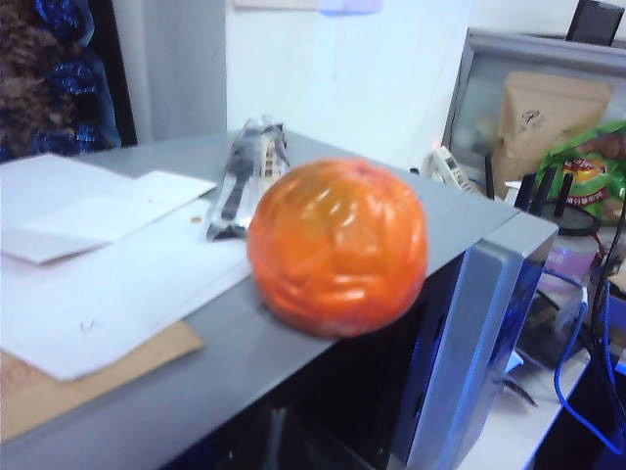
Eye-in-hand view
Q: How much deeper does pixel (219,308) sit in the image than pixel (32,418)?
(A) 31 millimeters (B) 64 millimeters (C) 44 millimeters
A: B
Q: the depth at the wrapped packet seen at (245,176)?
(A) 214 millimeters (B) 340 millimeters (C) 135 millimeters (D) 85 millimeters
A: B
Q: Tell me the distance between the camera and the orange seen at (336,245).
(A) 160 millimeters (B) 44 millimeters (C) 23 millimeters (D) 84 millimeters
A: A
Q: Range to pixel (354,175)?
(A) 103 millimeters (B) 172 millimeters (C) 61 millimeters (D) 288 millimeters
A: B
